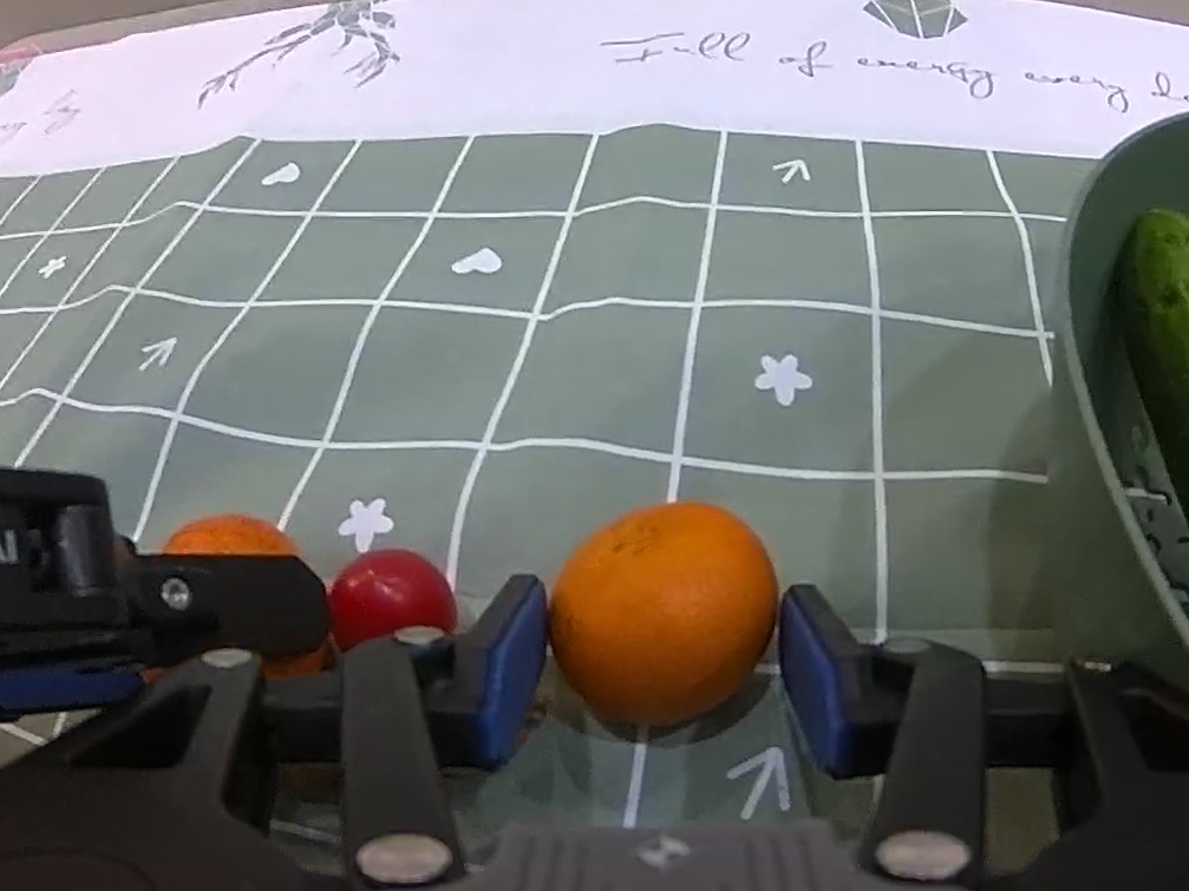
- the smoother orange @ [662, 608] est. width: 4 centimeters
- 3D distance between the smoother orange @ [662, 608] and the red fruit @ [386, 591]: 6 centimeters
